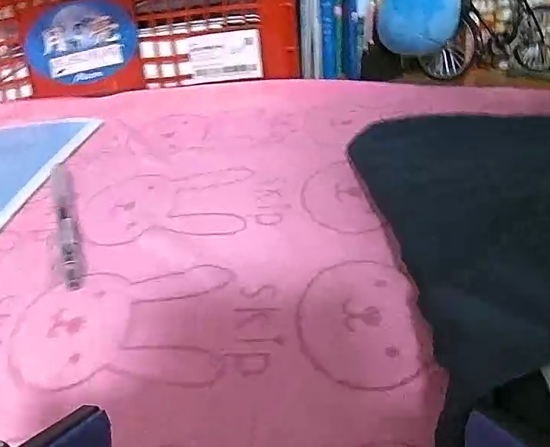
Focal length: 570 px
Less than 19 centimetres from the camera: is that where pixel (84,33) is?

No

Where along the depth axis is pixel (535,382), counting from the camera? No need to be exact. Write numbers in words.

Eighteen centimetres

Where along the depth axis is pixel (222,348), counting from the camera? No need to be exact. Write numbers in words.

Twenty-two centimetres

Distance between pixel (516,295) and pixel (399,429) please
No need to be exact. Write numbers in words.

Seven centimetres

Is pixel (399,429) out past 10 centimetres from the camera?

Yes

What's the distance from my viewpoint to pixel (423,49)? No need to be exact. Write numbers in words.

Forty-four centimetres

